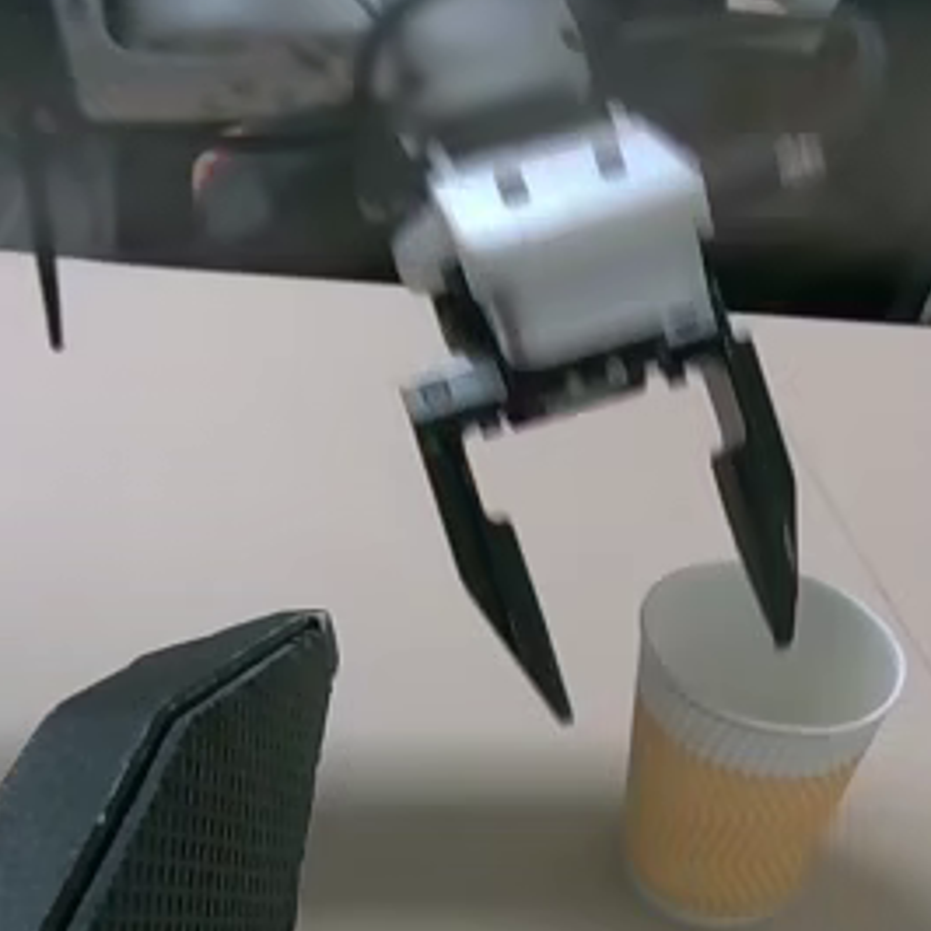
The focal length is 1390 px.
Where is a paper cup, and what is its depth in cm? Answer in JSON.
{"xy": [754, 733], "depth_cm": 35.3}
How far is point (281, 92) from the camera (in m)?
0.312
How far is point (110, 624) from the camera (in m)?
0.464
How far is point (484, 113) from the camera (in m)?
0.287
